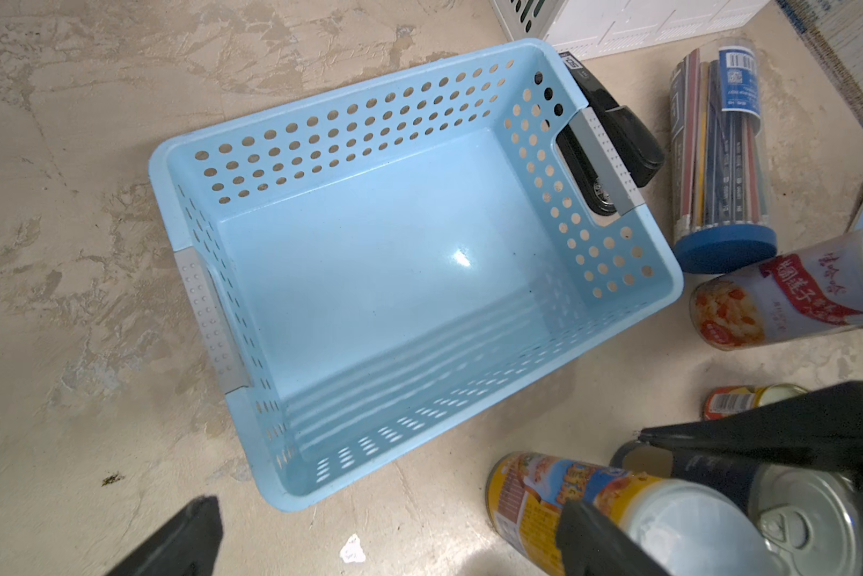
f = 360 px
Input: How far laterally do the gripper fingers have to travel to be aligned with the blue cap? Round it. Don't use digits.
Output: Right: eleven inches.
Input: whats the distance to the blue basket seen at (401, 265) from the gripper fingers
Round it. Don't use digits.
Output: Nine inches.
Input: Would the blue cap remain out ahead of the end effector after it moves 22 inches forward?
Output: No.
